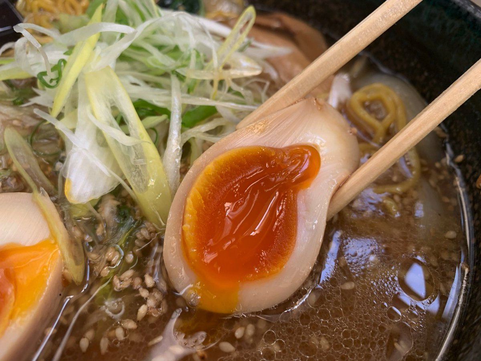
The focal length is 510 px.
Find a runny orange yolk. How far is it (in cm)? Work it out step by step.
Location: (243, 217)
Opposite edges: (200, 305), (283, 148)
Size in pixels = sqrt((283 - 200)**2 + (305 - 148)**2) = 178 px
Physical size ~ 4.0 cm
Depth = focal length * physical size / size in pixels = 510 * 4.0 / 178 = 11.5 cm
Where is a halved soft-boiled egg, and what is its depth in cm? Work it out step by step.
Location: (259, 209)
Opposite edges: (192, 299), (332, 108)
Size in pixels = sqrt((332 - 192)**2 + (299 - 108)**2) = 237 px
Physical size ~ 5.4 cm
Depth = focal length * physical size / size in pixels = 510 * 5.4 / 237 = 11.6 cm
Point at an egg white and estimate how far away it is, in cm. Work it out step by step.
Location: (309, 199)
Opposite edges: (211, 310), (335, 111)
Size in pixels = sqrt((335 - 211)**2 + (310 - 111)**2) = 234 px
Physical size ~ 5.5 cm
Depth = focal length * physical size / size in pixels = 510 * 5.5 / 234 = 12.0 cm
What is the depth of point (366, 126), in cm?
15.2
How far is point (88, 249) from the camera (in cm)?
12.4
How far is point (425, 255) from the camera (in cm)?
12.9
